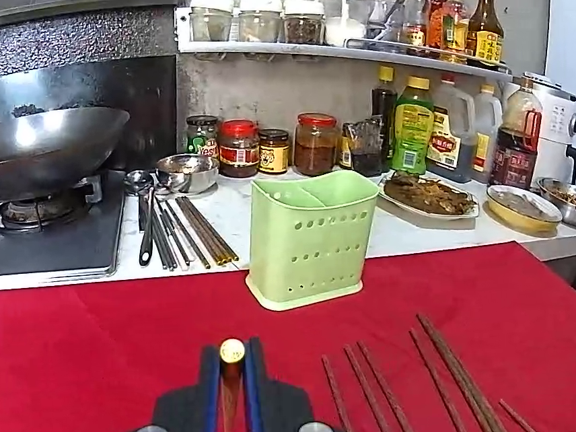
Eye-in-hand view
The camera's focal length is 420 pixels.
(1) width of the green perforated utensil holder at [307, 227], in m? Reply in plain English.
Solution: The physical width of the green perforated utensil holder at [307, 227] comes out to 0.144 metres.
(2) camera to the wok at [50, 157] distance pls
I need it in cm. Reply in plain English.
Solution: Measured from the camera, the wok at [50, 157] is 53.8 centimetres away.
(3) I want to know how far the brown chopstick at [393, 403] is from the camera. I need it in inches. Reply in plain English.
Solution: The range from the camera to the brown chopstick at [393, 403] is 14.0 inches.
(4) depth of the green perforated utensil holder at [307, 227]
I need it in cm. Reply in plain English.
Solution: The green perforated utensil holder at [307, 227] sits 44.2 centimetres from the camera.
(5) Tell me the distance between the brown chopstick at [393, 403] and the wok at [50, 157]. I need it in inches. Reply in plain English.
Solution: The segment joining the brown chopstick at [393, 403] and the wok at [50, 157] has a length of 20.7 inches.
